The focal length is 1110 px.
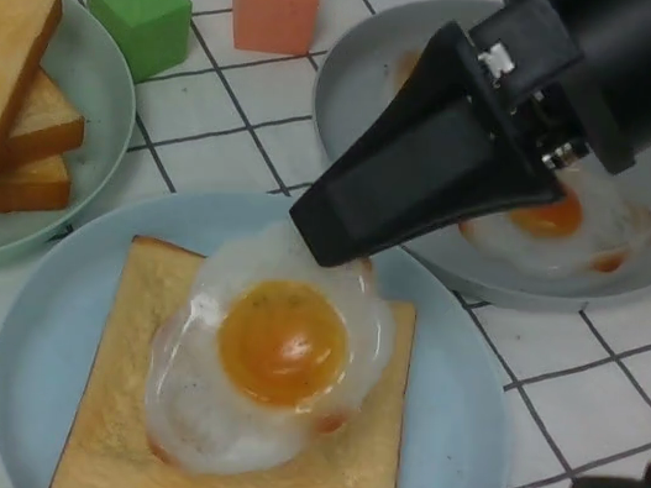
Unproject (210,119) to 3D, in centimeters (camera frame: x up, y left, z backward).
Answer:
(5.7, 5.3, -51.0)

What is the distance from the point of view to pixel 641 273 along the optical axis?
0.491 meters

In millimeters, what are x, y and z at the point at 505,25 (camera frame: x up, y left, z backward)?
(56, -45, -293)

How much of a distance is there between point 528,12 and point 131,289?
19.1 cm

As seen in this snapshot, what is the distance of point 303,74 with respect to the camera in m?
0.545

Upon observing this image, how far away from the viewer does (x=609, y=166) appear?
0.304 metres

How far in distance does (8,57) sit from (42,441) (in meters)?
0.151

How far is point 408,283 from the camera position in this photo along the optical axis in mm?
452

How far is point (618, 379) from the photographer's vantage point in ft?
1.515

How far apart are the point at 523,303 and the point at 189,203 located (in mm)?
141

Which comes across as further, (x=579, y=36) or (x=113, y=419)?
(x=113, y=419)

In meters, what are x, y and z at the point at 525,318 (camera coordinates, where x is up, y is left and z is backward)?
(-0.031, -0.082, -0.473)

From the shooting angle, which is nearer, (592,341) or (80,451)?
(80,451)

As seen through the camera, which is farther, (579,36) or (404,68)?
(404,68)

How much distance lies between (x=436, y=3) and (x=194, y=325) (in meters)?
0.283

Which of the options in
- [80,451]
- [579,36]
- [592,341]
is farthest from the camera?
[592,341]

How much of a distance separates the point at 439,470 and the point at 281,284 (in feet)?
0.367

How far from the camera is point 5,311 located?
1.291ft

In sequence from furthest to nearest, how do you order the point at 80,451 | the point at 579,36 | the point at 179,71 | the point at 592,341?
the point at 179,71 > the point at 592,341 > the point at 80,451 > the point at 579,36

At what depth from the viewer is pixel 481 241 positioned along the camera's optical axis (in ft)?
1.603

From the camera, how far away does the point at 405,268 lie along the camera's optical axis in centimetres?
45.4

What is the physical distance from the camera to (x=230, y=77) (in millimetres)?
532
